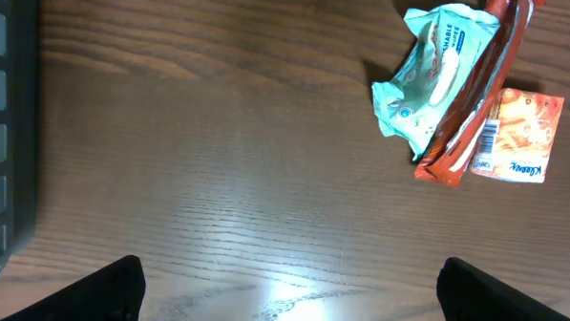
[request] Which would the camera see as farther away: point [543, 126] or point [305, 316]?
a) point [305, 316]
b) point [543, 126]
[reply] a
